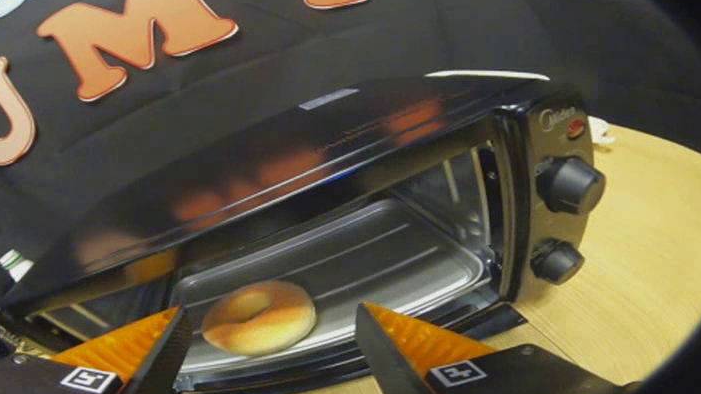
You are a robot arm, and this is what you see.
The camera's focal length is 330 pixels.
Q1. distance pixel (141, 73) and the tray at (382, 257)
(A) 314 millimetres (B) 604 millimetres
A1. (B) 604 millimetres

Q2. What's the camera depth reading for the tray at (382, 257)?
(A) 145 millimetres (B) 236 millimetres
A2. (B) 236 millimetres

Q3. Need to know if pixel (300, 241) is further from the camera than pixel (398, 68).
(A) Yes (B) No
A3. (B) No

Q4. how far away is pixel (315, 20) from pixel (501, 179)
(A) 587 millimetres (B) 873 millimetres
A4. (A) 587 millimetres

